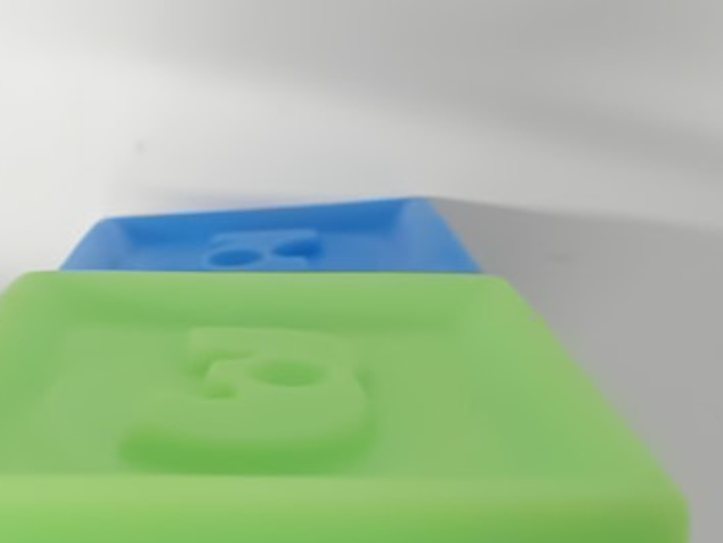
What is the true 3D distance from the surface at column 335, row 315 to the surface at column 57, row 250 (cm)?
~8.0 cm
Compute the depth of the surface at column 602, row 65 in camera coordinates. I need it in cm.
~16.5 cm
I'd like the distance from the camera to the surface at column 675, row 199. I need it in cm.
~17.0 cm
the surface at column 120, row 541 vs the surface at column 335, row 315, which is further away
the surface at column 335, row 315
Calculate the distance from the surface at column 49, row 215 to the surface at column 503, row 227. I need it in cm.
~7.4 cm
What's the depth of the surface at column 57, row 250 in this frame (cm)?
~16.6 cm
